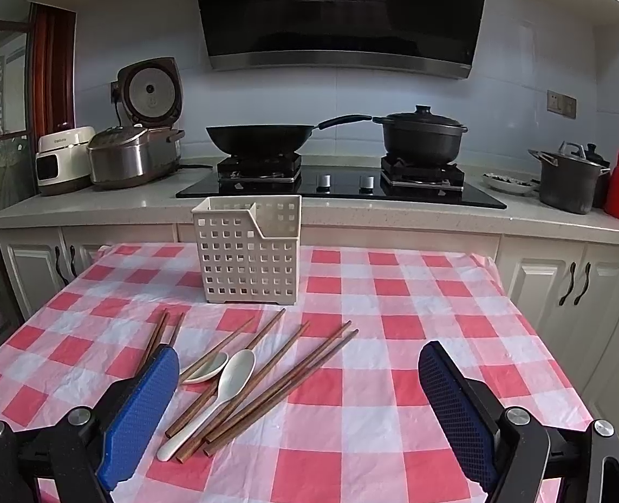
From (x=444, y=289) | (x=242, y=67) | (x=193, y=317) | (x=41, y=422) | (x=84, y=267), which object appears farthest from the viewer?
(x=242, y=67)

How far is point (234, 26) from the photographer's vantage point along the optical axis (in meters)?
0.896

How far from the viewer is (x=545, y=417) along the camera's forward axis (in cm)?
26.8

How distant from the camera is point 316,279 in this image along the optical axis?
58.0 centimetres

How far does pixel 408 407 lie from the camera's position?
1.015 feet

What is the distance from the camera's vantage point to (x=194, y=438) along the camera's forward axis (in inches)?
10.36

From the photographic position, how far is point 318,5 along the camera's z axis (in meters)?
0.836

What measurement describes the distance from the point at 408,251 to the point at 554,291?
47.3 centimetres

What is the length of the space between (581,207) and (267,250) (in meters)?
0.900

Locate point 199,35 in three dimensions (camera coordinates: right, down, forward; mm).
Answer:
(-415, -840, 1046)

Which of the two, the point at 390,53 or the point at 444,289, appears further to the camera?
the point at 390,53

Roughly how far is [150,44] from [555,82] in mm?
1696

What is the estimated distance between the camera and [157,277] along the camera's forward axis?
22.62 inches

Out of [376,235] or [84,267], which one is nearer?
[376,235]

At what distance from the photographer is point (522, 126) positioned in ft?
3.613

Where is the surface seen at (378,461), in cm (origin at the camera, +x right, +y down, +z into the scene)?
(6.3, 18.5, 25.1)

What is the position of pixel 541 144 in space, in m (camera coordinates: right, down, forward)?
(0.989, -0.460, 1.117)

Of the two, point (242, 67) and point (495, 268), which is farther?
point (242, 67)

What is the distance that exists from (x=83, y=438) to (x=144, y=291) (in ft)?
1.723

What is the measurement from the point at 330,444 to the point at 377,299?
0.279 metres

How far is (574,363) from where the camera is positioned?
83.0 centimetres

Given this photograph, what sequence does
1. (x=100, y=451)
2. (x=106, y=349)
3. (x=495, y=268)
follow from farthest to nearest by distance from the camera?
(x=495, y=268)
(x=106, y=349)
(x=100, y=451)

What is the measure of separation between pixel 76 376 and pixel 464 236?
29.61 inches
